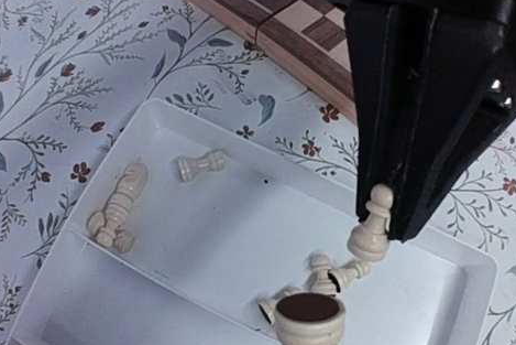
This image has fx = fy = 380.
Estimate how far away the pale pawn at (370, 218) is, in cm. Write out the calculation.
Real size ≈ 2.7 cm
Edges: (366, 260), (374, 185)
Apparent size = sqrt((374 - 366)^2 + (260 - 185)^2) = 75 px
Distance from the camera = focal length * real size / apparent size = 380 * 2.7 / 75 = 13.7 cm
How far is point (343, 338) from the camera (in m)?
0.231
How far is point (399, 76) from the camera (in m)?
0.117
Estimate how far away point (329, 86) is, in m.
0.276
